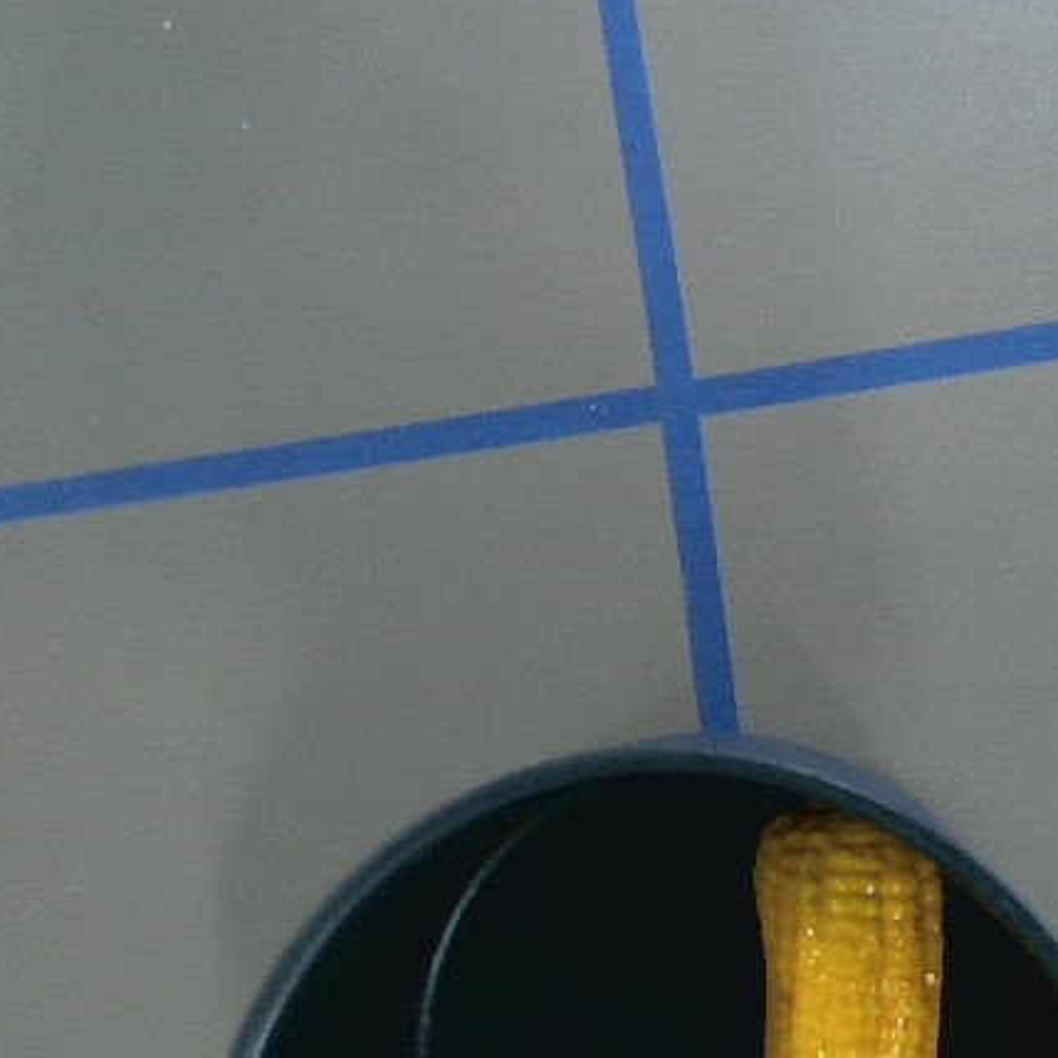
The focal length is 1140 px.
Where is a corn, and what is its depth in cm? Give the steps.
Pixel: (849, 896)
Opposite edges: (762, 933), (940, 933)
Span in pixels = 940 - 762 = 178 px
Actual span ≈ 3.9 cm
Distance = focal length · actual span / span in pixels = 1140 · 3.9 / 178 = 25.0 cm
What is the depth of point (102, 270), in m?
0.32
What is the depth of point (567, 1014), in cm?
27.9
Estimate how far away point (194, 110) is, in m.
0.33
